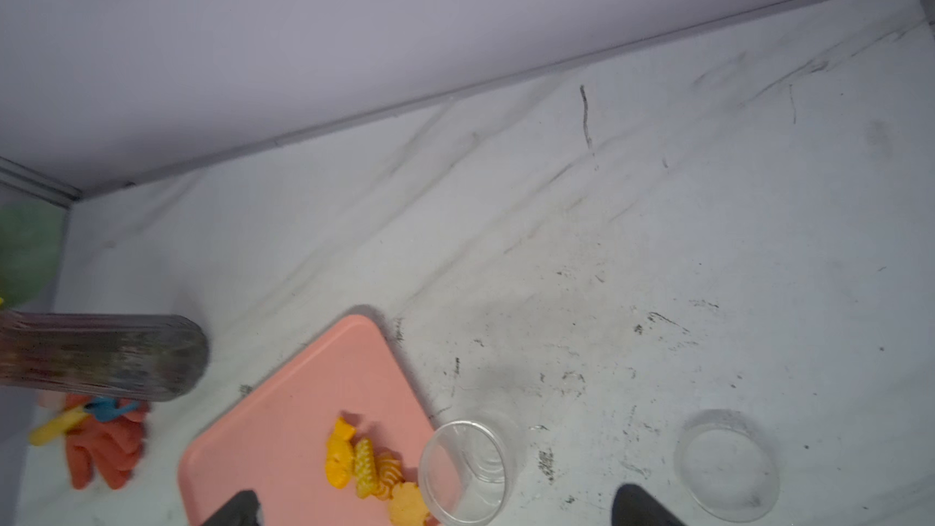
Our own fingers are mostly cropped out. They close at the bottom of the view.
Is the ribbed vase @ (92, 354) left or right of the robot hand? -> left
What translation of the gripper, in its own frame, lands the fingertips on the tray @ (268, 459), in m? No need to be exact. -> left: 0.19 m, down: 0.26 m, forward: 0.24 m
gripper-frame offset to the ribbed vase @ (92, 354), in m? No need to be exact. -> left: 0.35 m, down: 0.13 m, forward: 0.24 m
